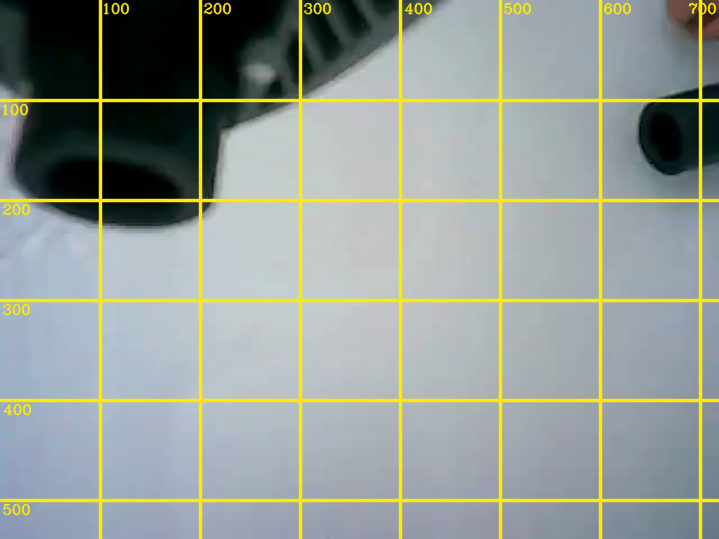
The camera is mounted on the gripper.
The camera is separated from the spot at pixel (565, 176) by 238 millimetres.
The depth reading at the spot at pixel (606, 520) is 255 millimetres.
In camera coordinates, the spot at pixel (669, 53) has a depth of 230 millimetres.
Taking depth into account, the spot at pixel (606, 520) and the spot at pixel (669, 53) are 226 millimetres apart.
